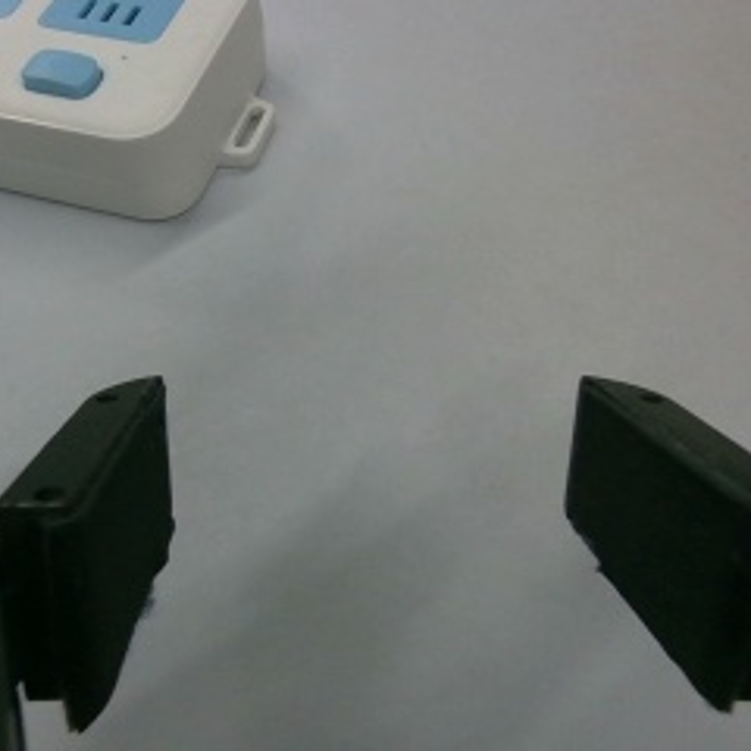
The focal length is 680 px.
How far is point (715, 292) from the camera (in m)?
0.158
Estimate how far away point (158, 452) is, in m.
0.092
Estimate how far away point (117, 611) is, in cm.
7.6
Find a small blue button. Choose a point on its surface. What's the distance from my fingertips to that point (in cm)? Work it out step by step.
Where the fingertips would meet: pixel (374, 421), depth ≈ 11.4 cm
Small blue button: pixel (64, 73), depth ≈ 15.8 cm
Ahead = object depth − fingertip depth = 15.8 − 11.4 = 4.4 cm
Right of the fingertips ≈ -6.9 cm
Down from the fingertips ≈ -7.8 cm
Straight-line distance = √(ahead² + right² + down²) = √(4.4² + (-6.9)² + (-7.8)²) = 11.3 cm
